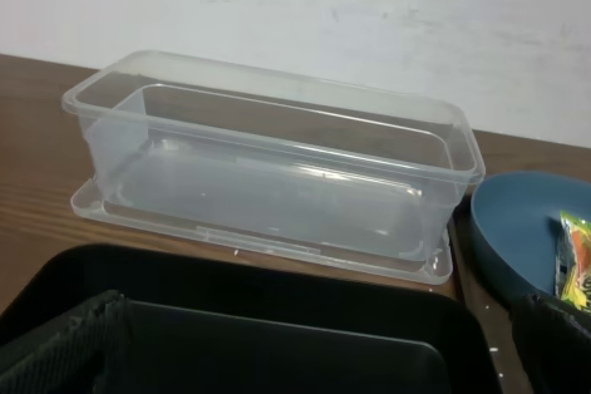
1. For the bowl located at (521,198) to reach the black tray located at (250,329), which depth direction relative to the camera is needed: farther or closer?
closer
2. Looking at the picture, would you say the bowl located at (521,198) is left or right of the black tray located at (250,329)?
right
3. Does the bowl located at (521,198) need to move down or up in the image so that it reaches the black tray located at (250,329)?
down
